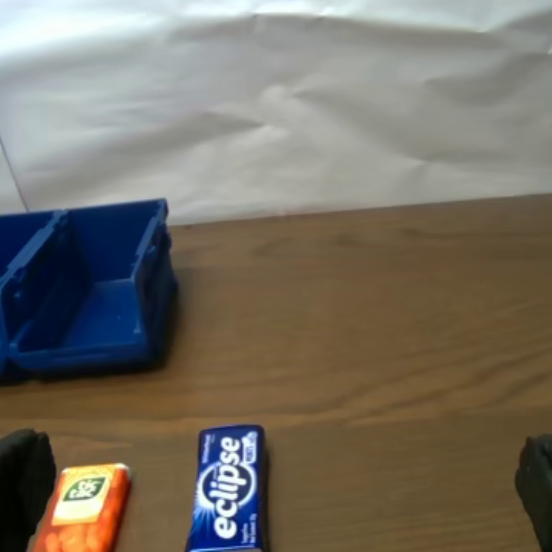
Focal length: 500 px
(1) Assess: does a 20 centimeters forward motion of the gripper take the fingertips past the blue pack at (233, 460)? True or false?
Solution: true
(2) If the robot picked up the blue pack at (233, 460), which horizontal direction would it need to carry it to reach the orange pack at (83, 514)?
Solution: left
